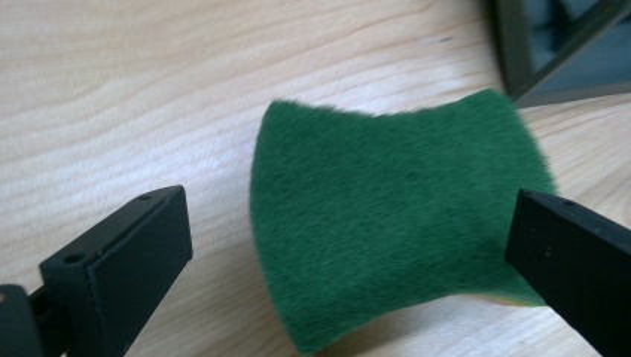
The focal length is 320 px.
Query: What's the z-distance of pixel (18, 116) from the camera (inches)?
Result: 4.7 in
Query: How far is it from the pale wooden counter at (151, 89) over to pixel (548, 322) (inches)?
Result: 7.1 in
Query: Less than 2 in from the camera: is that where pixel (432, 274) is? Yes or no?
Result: no
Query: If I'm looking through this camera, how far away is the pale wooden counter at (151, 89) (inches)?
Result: 5.1 in
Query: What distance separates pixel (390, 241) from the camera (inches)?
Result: 3.7 in
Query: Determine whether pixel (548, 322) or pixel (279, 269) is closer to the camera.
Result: pixel (279, 269)
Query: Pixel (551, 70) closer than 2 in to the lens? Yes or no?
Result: no
